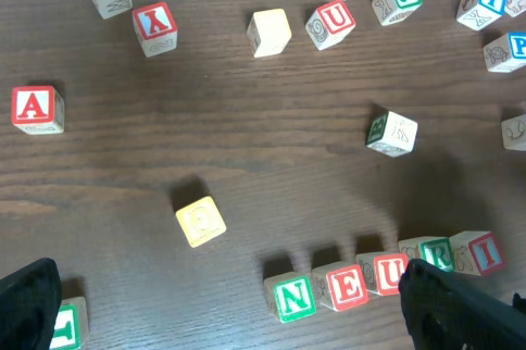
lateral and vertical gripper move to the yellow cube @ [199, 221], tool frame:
Left: 0.021 m, then down: 0.092 m
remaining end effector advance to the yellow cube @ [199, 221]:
0.149 m
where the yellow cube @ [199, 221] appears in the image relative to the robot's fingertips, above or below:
Above
